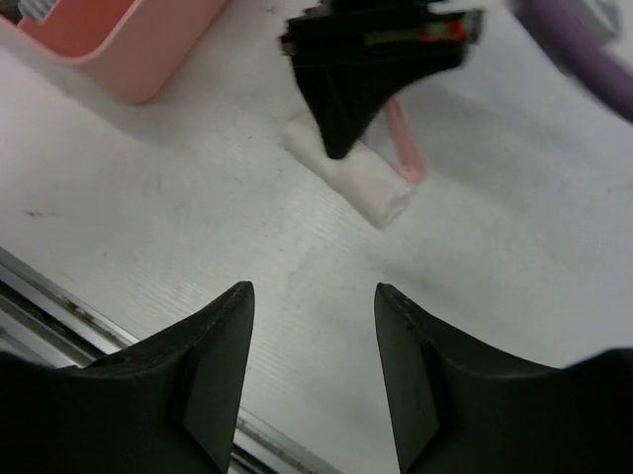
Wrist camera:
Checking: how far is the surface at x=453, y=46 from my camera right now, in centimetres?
18.7 centimetres
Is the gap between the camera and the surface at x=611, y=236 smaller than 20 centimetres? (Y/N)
N
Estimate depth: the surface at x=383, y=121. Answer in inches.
12.3 inches
